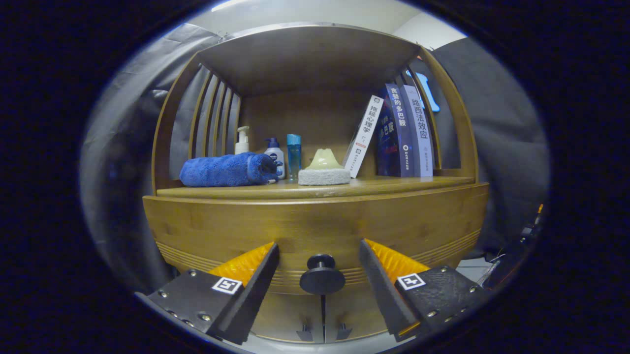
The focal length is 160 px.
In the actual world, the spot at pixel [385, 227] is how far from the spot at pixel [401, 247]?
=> approx. 1.7in
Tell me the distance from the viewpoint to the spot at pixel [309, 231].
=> approx. 6.0in
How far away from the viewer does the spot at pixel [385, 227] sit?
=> approx. 6.2in
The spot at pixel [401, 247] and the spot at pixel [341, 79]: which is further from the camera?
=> the spot at pixel [341, 79]
